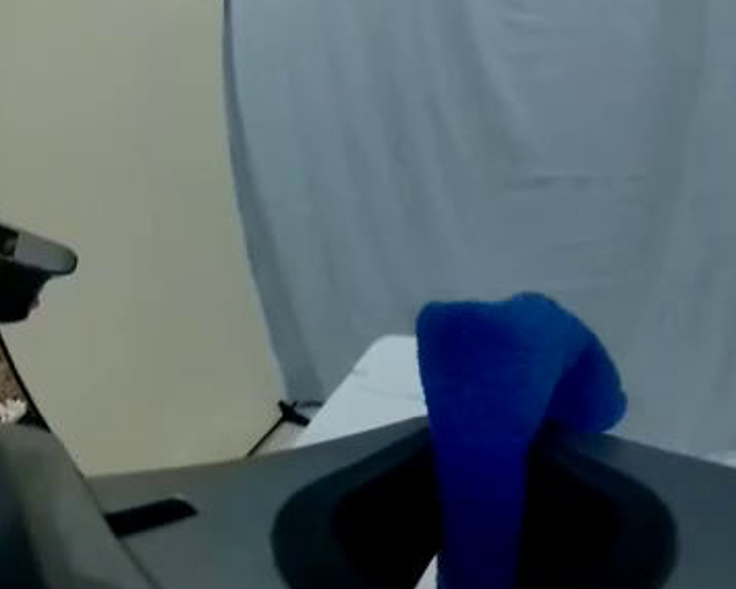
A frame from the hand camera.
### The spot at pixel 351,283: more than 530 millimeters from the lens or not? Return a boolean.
true

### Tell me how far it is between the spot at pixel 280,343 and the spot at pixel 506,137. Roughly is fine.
approx. 1136 millimeters

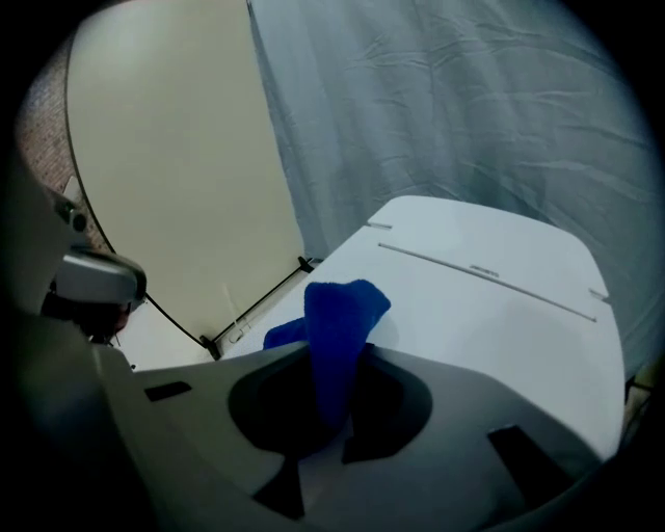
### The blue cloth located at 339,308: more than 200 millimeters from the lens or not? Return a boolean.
false

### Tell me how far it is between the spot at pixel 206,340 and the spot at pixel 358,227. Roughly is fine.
approx. 893 millimeters

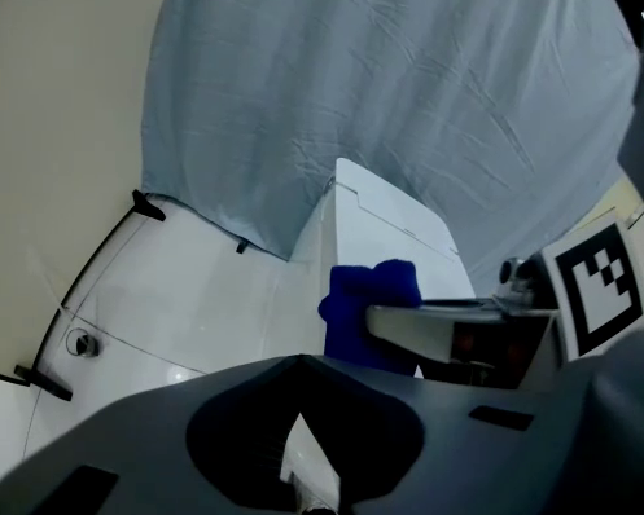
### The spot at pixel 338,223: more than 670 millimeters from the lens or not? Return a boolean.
false

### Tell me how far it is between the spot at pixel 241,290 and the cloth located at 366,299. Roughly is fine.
approx. 567 millimeters

